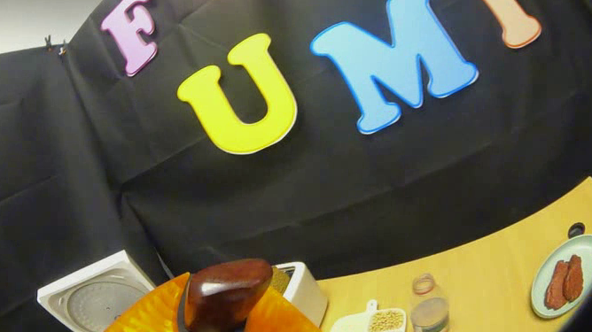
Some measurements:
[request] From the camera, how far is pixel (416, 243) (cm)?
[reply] About 72.4 cm.
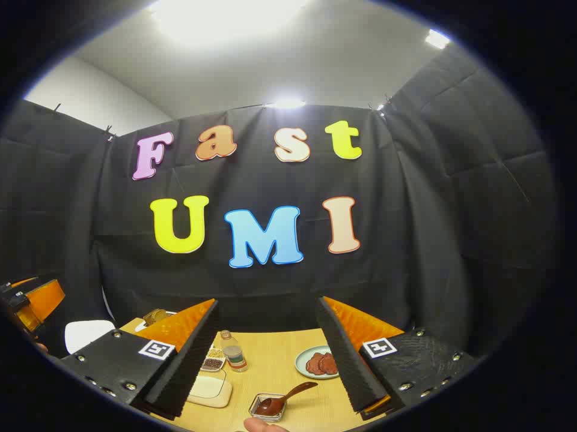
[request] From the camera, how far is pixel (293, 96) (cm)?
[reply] About 219.1 cm.
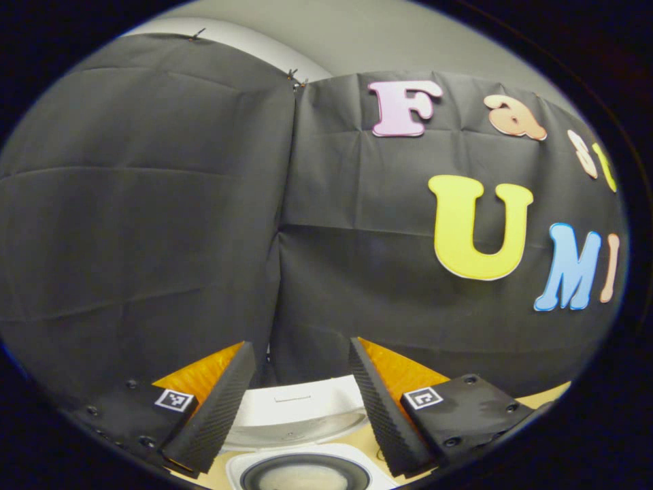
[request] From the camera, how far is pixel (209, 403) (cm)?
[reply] About 5.9 cm.
